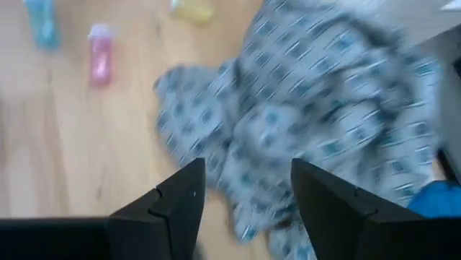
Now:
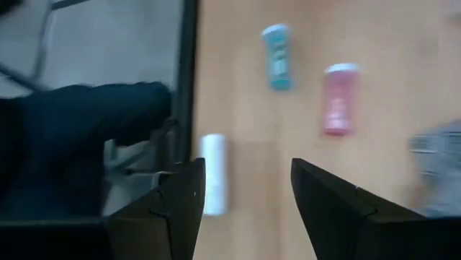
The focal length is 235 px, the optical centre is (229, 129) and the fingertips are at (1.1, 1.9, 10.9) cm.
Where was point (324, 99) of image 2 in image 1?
[90, 57]
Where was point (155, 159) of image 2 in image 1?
out of view
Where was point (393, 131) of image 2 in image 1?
[142, 78]
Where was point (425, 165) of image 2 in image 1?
[161, 95]
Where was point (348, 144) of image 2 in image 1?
[112, 92]
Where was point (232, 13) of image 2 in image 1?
out of view
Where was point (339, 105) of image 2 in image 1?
[103, 62]
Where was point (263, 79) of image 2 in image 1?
[29, 39]
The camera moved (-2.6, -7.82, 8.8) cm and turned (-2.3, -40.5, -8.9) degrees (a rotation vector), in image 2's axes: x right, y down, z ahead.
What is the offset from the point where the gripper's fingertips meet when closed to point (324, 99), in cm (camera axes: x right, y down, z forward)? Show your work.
Match in image 1: (90, 57)
Lens distortion: small
Corrected for the turn = (90, 57) rotated by (2.3, 40.5, 8.9) degrees = (281, 49)
Parallax in y = 49 - 99 = -50 px
Pixels from centre = 49 - 129 = -80 px
Depth = (focal length * move down - pixels from centre * move ahead) / parallax = (235 * (-7.82) - (-80) * 8.8) / (-50) = (-1837.7 - (-704)) / (-50) = -1133.7 / (-50) = 22.7 cm
Right of the camera = (x - centre x) * depth / focal length = (324 - 229) * 22.7 / 235 = 9.2 cm
Down from the camera = (y - centre y) * depth / focal length = (99 - 129) * 22.7 / 235 = -2.9 cm
From the fingertips = (right, down, depth) - fingertips = (9.2, -2.9, 22.7) - (1.1, 1.9, 10.9) = (8.1, -4.8, 11.8) cm
Between the fingers? no
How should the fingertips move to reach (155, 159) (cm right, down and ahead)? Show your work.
Match in image 1: out of view, so can't triangulate
Depth ~ 22.3 cm
Right of the camera = (x - centre x) * depth / focal length = (155 - 229) * 22.3 / 235 = -7.0 cm
Down from the camera = (y - centre y) * depth / focal length = (159 - 129) * 22.3 / 235 = 2.8 cm
From the fingertips = (right, down, depth) - fingertips = (-7.0, 2.8, 22.3) - (1.1, 1.9, 10.9) = (-8.1, 0.9, 11.4) cm
Between the fingers? no
